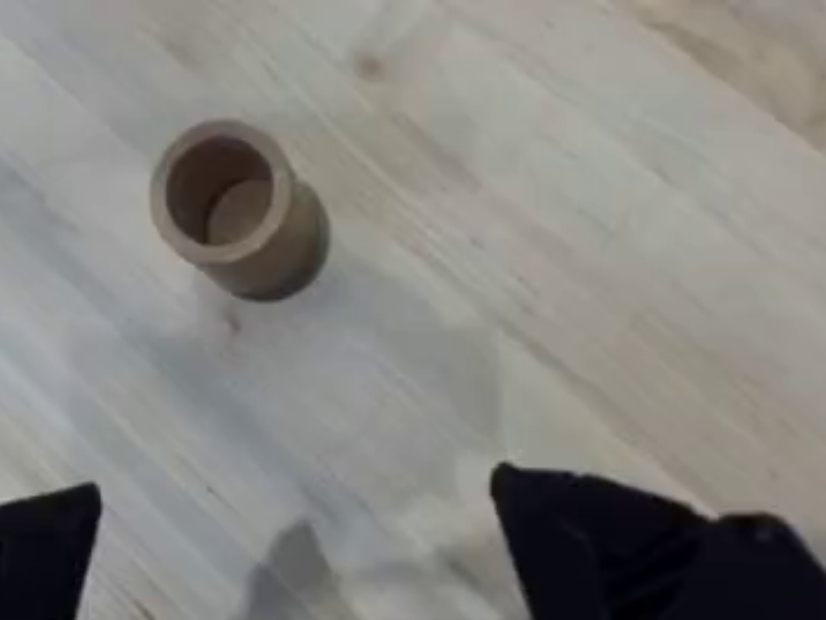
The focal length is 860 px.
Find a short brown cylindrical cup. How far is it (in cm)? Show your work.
Position in the image: (218, 225)
Edges: (173, 144), (309, 280)
Size in the image = sqrt((309 - 173)**2 + (280 - 144)**2) = 192 px
Physical size ~ 8.3 cm
Depth = focal length * physical size / size in the image = 860 * 8.3 / 192 = 37.2 cm
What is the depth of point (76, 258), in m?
0.407
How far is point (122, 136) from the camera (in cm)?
40.8
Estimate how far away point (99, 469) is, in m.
0.395
